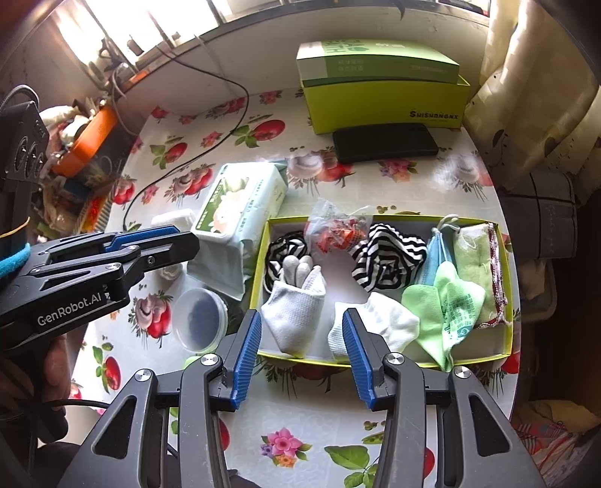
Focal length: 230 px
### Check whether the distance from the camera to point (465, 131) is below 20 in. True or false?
True.

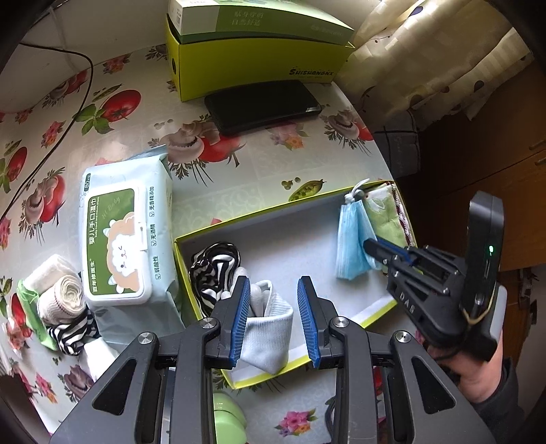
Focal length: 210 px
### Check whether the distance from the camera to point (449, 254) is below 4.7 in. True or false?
False.

